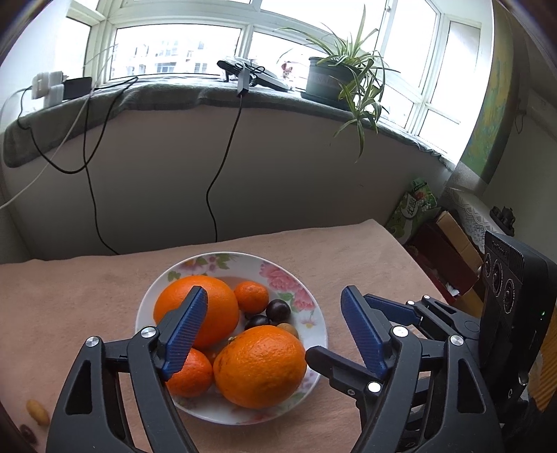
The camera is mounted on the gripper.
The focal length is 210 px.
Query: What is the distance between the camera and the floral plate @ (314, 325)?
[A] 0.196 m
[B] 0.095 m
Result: A
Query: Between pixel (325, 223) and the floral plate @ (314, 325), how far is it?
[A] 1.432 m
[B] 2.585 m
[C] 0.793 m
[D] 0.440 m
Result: D
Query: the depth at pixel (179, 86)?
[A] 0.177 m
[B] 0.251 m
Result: B
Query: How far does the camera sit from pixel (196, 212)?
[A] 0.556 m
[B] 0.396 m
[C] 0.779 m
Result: B
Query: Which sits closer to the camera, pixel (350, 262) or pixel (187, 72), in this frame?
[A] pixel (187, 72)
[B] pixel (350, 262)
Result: B
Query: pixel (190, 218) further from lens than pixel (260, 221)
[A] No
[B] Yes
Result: A
